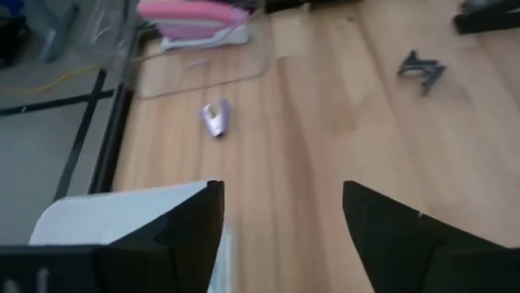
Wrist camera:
1. Reading the image line by line, starting at the top like a page of text, which of the purple stapler remover or the pink stapler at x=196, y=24 comes later?
the purple stapler remover
2. Turn the image upside down: which of the purple stapler remover or the pink stapler would now appear higher?
the purple stapler remover
